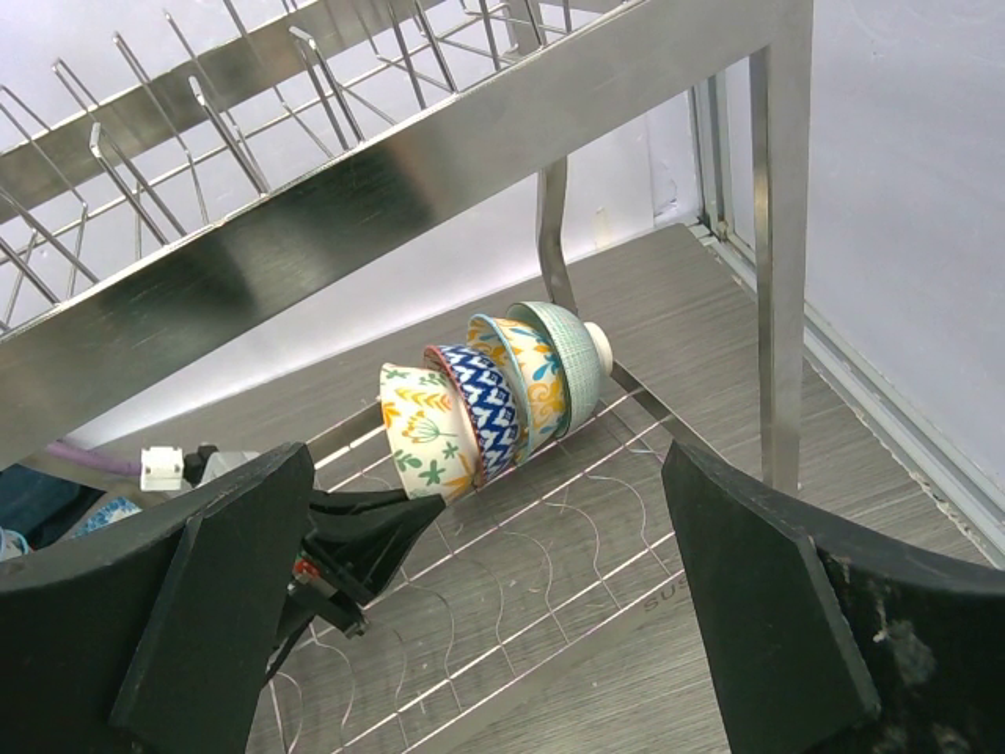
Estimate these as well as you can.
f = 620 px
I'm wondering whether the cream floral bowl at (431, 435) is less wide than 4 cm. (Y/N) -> N.
